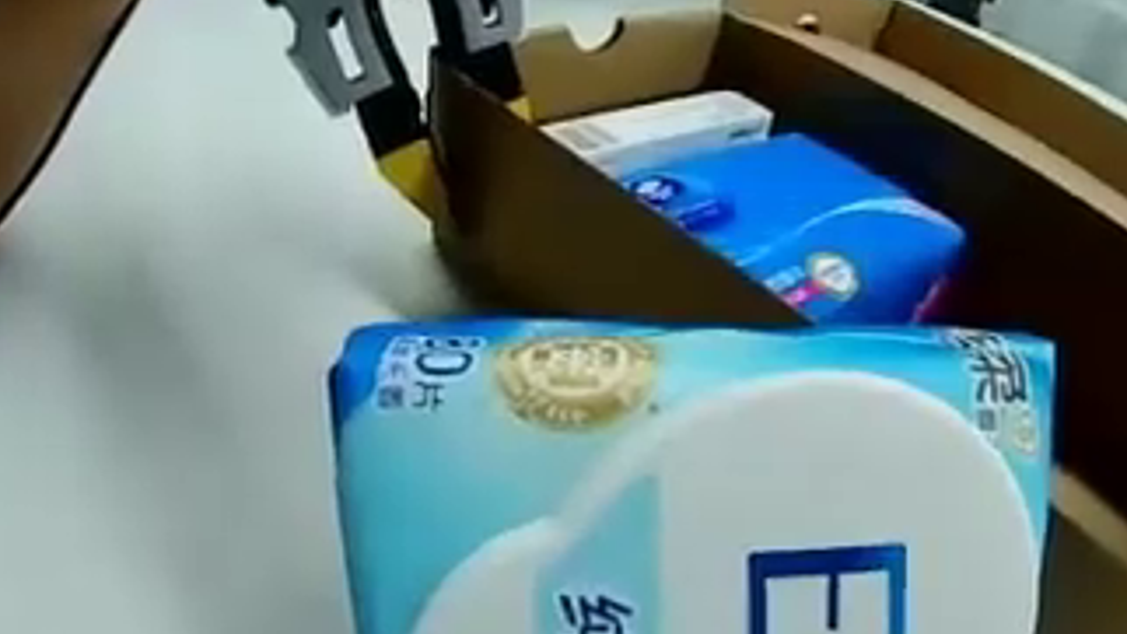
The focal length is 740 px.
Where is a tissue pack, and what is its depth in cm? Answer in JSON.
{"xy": [799, 215], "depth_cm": 24.4}
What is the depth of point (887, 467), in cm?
7.8
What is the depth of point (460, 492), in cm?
7.7
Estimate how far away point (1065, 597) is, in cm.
12.3
